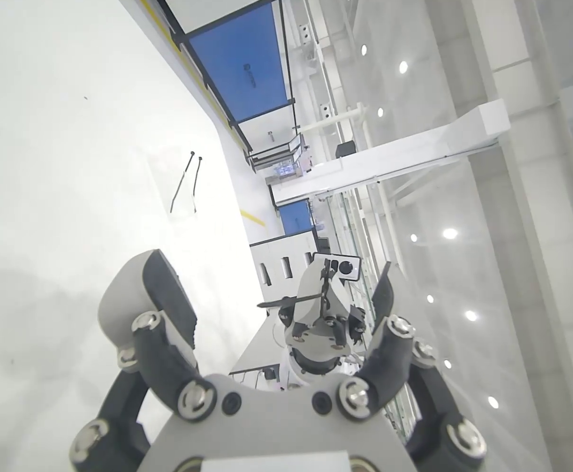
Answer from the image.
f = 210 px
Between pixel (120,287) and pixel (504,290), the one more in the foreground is pixel (120,287).
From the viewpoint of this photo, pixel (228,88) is 2.06 metres away.
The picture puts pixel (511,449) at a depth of 3.29 metres.
